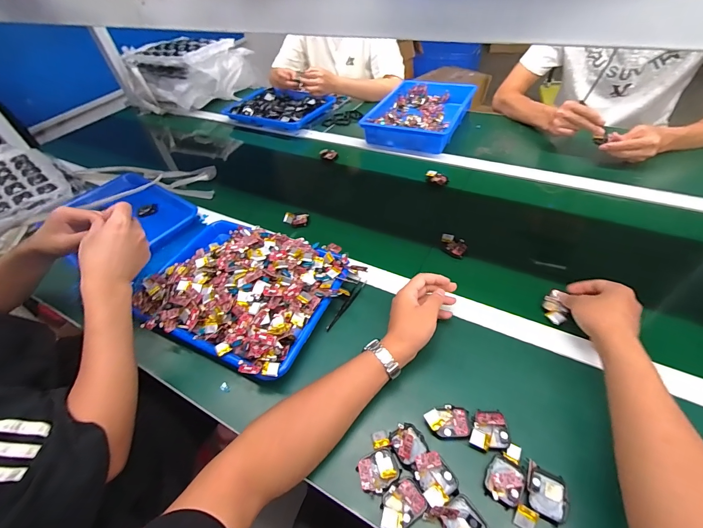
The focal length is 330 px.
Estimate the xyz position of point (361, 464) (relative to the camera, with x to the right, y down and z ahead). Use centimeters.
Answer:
(1.1, 23.5, 38.4)

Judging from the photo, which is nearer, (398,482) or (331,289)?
(398,482)

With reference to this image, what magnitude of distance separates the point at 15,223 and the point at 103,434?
2.110 ft

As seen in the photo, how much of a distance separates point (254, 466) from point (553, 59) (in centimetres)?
116.0

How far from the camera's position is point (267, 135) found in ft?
3.42

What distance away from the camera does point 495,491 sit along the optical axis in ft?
1.16

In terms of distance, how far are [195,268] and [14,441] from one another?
0.998ft

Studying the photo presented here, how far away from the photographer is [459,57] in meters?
2.37

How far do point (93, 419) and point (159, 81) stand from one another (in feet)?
3.75

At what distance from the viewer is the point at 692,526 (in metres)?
0.25

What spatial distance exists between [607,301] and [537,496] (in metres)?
0.25

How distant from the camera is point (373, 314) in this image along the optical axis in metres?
0.55

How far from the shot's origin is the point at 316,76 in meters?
1.03

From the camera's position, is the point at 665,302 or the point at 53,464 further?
the point at 665,302

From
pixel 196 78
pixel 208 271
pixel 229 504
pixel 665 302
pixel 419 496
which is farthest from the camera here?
pixel 196 78

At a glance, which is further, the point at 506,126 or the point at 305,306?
the point at 506,126

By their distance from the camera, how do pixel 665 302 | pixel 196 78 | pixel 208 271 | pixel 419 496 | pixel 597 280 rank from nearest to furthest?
pixel 419 496
pixel 597 280
pixel 208 271
pixel 665 302
pixel 196 78

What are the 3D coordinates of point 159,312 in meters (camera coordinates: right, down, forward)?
(-0.301, 0.076, 0.512)

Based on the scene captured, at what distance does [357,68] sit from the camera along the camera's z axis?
44.95 inches

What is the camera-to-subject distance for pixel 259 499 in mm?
334

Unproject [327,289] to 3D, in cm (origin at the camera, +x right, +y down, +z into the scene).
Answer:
(-4.0, 4.1, 53.3)

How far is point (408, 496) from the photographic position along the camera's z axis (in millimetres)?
361

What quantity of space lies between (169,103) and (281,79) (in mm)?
475
